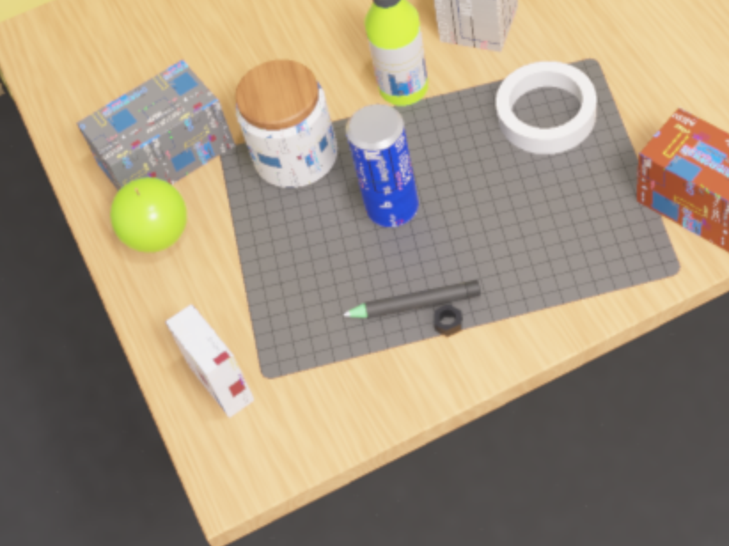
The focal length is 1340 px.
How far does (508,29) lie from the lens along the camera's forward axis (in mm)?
1442

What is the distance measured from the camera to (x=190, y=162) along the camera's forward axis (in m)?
1.392

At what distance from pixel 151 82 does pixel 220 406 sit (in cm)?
35.0

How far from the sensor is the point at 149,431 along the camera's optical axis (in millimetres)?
2317

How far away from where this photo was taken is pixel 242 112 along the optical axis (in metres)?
1.301

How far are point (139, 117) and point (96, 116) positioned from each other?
4.4cm

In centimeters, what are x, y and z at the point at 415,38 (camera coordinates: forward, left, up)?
(134.4, -5.2, 23.5)

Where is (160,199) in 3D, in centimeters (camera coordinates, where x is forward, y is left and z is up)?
(131.2, 19.6, 7.1)

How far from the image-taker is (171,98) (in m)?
1.362

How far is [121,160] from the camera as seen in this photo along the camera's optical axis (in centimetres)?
133.1

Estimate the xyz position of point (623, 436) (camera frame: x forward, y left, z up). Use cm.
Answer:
(218.1, -42.5, -27.0)

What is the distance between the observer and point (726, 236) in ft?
4.075

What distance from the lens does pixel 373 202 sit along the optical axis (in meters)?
1.299

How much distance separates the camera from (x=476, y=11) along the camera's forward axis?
54.82 inches
